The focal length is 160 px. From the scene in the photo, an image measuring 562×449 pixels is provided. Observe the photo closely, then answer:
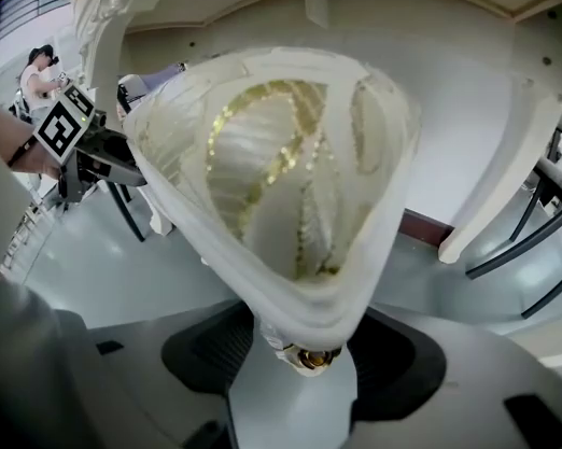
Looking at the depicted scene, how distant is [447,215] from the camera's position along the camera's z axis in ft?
1.128

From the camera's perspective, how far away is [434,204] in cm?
35.6

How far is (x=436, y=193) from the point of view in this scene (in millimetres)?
336

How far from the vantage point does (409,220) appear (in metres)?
0.431

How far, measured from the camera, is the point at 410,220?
1.407ft

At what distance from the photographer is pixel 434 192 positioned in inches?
13.31
